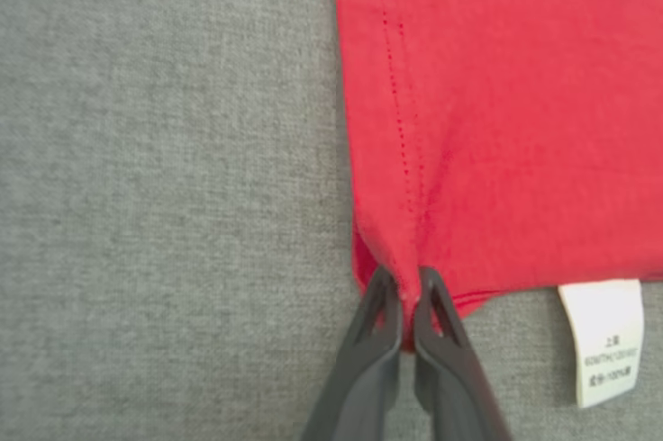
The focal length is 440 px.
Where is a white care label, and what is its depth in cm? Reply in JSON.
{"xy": [602, 338], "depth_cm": 10.9}
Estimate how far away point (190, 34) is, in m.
0.103
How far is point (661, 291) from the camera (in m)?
0.125
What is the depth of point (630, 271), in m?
0.120
